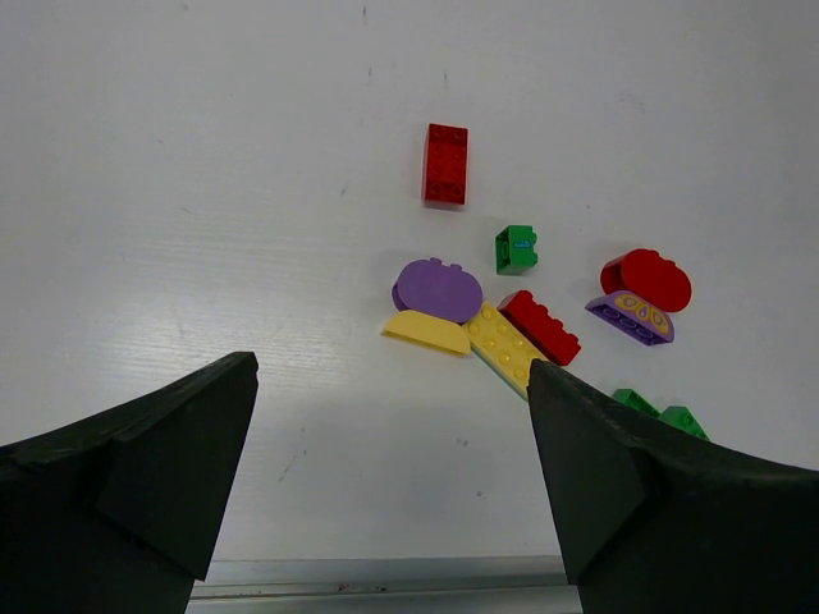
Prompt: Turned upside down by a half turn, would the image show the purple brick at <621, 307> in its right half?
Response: No.

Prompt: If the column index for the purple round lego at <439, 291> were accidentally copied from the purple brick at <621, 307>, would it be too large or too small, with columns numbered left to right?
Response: Too large.

